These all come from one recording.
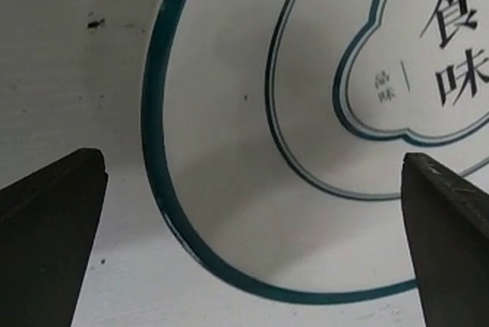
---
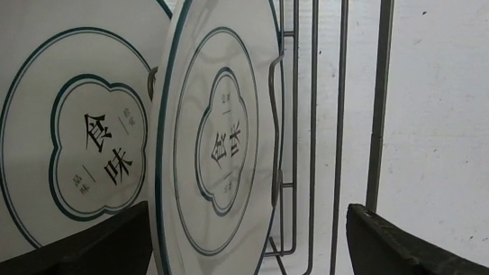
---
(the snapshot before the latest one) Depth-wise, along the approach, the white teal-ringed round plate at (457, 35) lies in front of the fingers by 4.4 cm.
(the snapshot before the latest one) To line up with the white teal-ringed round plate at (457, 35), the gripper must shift right.
